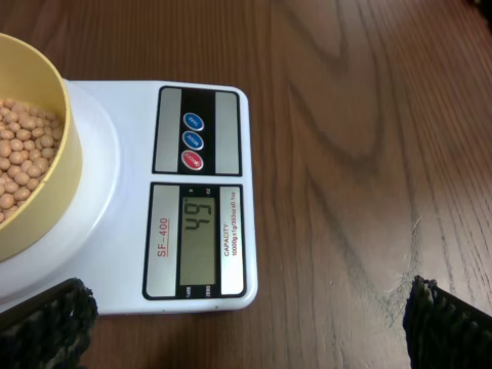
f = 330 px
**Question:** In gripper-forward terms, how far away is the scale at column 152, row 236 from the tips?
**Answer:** 8 cm

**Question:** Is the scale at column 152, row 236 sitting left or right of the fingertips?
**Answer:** left

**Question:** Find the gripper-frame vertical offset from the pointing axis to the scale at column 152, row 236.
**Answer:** 4 cm down

